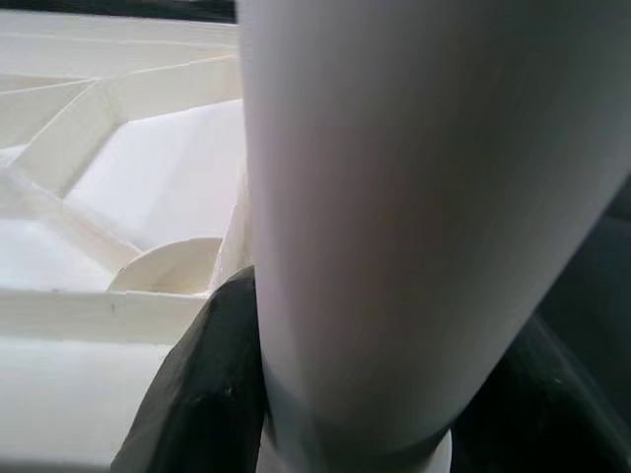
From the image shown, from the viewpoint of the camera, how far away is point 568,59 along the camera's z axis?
37 millimetres

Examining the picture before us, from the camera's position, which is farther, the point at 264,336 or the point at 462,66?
the point at 264,336

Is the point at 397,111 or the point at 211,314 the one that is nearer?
the point at 397,111

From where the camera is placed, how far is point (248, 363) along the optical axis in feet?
0.198

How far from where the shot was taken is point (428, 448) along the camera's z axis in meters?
0.064

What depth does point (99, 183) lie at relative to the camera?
222 mm

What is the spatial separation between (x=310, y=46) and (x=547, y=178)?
3.0 cm

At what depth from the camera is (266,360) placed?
6.2 centimetres

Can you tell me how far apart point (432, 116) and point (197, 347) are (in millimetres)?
46

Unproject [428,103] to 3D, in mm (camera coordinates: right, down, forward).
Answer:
(11, -13, 40)

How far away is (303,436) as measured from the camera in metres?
0.063

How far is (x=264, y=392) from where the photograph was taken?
2.61 inches

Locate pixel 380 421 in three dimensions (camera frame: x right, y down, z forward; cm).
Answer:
(0.9, 2.7, 5.7)

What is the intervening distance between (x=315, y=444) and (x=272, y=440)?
0.011m

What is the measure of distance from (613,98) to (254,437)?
0.209ft

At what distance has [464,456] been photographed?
6.4 centimetres

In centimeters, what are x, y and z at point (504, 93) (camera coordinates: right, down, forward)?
(1.9, -1.3, 3.9)

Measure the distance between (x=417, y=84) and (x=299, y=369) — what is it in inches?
1.58

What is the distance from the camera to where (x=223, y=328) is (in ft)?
0.207
